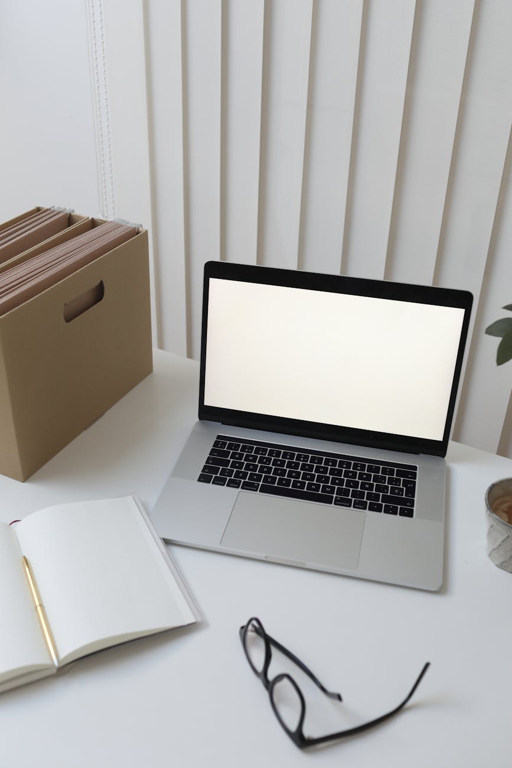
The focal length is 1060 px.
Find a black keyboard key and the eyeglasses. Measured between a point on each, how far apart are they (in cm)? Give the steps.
Black keyboard key: at (296, 494), depth ≈ 129.9 cm
Eyeglasses: at (292, 691), depth ≈ 108.1 cm
Gap across the image ≈ 17.8 cm
Depth gap = 129.9 - 108.1 = 21.8 cm
Total distance = sqrt(gap across the image^2 + depth gap^2) = sqrt(17.8^2 + 21.8^2) = 28.1 cm
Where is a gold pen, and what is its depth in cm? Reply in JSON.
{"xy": [40, 611], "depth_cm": 113.0}
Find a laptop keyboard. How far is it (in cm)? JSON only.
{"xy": [312, 476], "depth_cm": 132.9}
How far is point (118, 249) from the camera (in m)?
1.421
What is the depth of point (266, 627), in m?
1.141
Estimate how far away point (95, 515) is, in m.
1.251
